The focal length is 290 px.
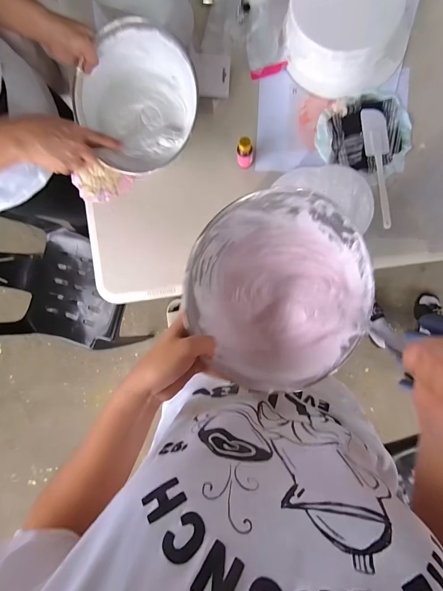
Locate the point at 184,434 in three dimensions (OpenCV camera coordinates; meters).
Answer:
(-0.036, 0.137, 0.288)

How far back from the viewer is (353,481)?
0.232 metres

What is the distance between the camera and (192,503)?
20.5cm

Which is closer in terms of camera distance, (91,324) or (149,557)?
(149,557)

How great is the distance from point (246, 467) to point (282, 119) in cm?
64.0

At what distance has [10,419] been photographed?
1444mm

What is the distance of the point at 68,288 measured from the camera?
1.025 m

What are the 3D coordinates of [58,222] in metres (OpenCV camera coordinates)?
(-0.535, -0.239, 0.958)

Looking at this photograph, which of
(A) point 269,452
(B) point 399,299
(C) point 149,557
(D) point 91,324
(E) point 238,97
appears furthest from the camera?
(B) point 399,299

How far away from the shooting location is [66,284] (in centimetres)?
102.8

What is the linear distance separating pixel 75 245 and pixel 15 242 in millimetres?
609

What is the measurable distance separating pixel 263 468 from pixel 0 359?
1672 mm

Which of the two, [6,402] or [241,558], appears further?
[6,402]

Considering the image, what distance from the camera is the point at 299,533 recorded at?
19.5cm

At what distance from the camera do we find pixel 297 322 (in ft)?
1.290

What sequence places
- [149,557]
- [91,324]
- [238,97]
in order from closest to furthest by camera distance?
[149,557] → [238,97] → [91,324]

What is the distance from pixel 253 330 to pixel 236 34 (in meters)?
0.621

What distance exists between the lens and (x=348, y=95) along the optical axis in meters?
0.590

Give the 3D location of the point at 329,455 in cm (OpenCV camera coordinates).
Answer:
(9.9, 14.8, 26.9)

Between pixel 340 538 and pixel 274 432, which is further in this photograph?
pixel 274 432

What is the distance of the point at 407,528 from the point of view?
200 mm

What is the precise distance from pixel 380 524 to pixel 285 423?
0.145 meters

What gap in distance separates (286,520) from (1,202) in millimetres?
797
